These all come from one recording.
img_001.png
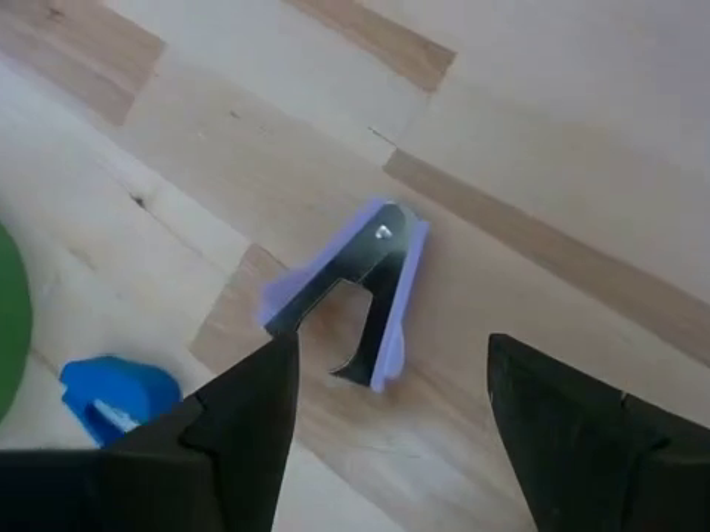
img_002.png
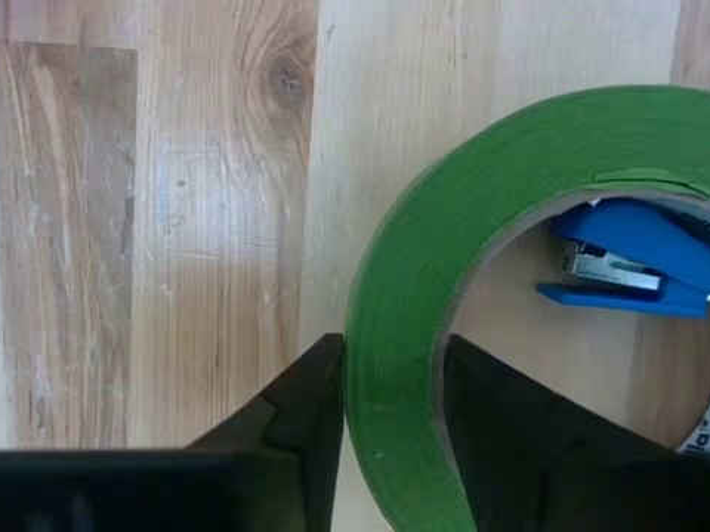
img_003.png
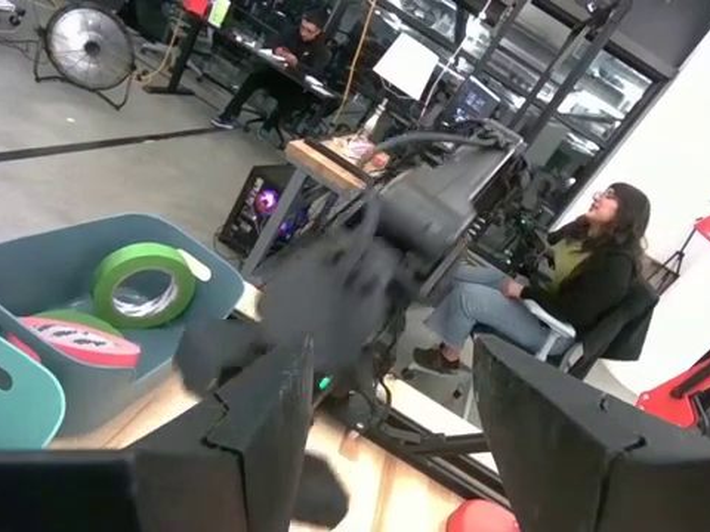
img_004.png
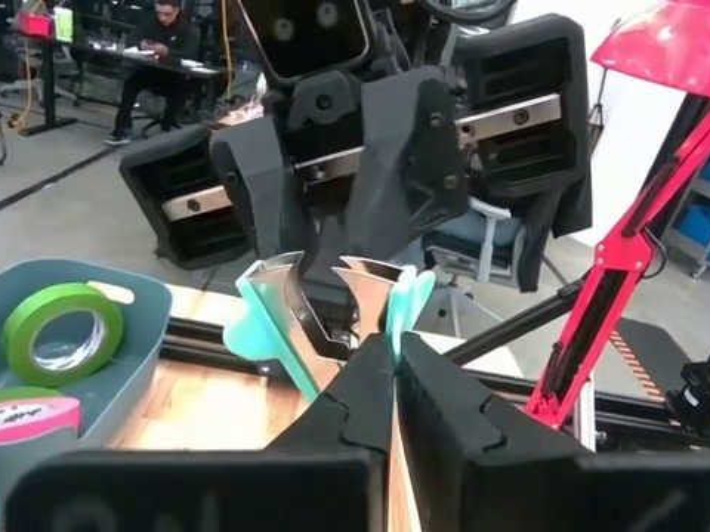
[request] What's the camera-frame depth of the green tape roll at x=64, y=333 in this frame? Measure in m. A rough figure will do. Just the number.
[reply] 0.57
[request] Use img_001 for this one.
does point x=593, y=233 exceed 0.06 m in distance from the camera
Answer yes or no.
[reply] Yes
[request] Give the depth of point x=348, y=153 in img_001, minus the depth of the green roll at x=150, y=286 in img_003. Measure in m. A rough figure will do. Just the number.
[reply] -0.47
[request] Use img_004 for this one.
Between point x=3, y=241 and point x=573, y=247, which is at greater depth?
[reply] point x=573, y=247
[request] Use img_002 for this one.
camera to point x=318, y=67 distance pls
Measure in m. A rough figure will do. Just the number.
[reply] 0.12
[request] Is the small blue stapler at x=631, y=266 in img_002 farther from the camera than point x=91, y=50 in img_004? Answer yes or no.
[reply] No
